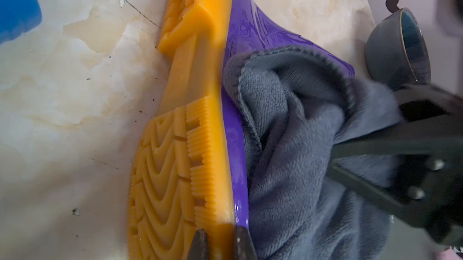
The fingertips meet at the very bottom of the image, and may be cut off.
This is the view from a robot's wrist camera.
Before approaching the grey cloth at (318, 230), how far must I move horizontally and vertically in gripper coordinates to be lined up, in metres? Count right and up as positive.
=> [0.061, -0.024]
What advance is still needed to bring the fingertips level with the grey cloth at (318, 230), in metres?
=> 0.025
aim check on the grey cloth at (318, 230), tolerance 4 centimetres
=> no
